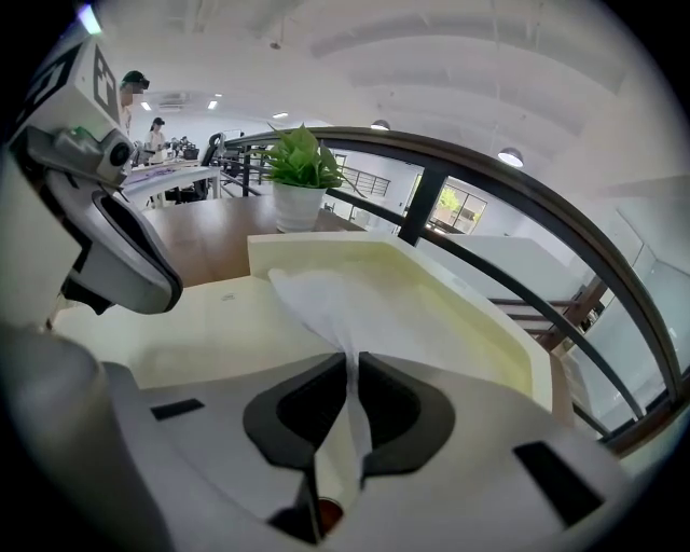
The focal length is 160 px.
Query: Distance of the surface at <343, 272> from the lens? Tell me briefly.
Result: Looks like 0.209 m.
Query: Depth estimate for the surface at <450, 145>, please. Tell me briefly.
Result: Depth: 0.284 m.
Query: i need the depth for the surface at <315, 178>
Tell me briefly.
Result: Roughly 0.260 m.
